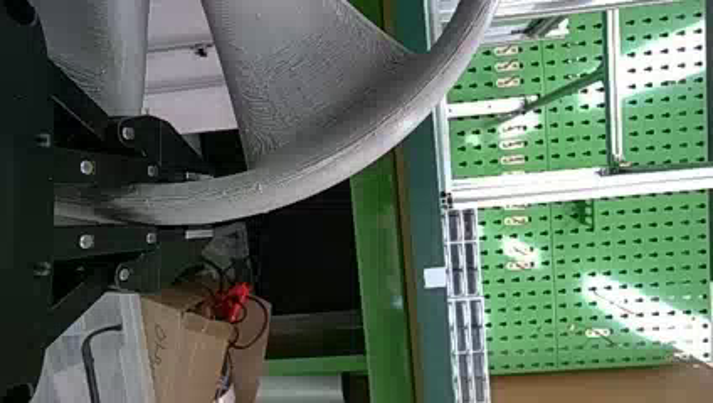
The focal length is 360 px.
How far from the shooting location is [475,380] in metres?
1.083

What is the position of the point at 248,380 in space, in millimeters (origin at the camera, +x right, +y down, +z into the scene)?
(-259, 414, 849)

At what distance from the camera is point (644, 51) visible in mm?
1130

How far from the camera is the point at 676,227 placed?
117.0 centimetres

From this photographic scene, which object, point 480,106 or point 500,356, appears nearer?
point 480,106

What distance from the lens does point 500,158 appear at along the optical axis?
118.0 cm

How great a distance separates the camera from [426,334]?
1.133ft

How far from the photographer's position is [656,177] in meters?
0.365

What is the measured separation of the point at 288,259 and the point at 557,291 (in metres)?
0.929

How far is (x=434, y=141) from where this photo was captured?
0.331m

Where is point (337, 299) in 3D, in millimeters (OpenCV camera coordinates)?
(-77, 347, 1326)

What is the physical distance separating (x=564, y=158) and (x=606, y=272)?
408 millimetres

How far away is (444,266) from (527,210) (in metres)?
0.972

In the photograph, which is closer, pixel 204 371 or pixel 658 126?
pixel 204 371

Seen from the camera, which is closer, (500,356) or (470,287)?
(470,287)

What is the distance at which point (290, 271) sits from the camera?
4.328 ft

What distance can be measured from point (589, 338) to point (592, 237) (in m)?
0.344

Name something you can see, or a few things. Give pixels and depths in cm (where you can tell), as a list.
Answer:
- cardboard box [189,345]: 68.4 cm
- gray wheel [337,165]
